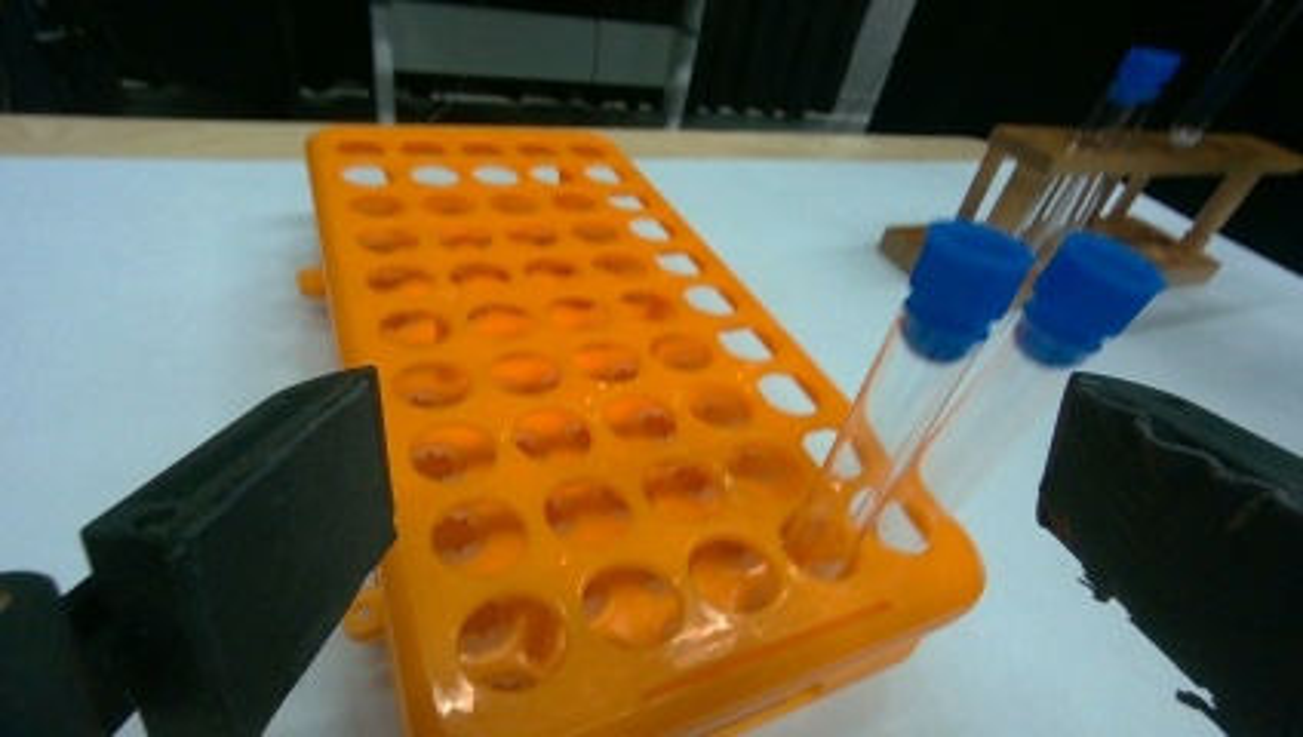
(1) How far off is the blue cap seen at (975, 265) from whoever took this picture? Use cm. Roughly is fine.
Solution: ~10 cm
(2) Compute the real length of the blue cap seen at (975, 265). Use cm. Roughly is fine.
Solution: ~2 cm
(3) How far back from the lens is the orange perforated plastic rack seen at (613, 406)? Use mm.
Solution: ~166 mm
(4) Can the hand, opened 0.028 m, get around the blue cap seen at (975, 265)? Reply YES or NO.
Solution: YES
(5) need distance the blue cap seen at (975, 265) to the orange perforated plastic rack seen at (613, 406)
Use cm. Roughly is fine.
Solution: ~9 cm
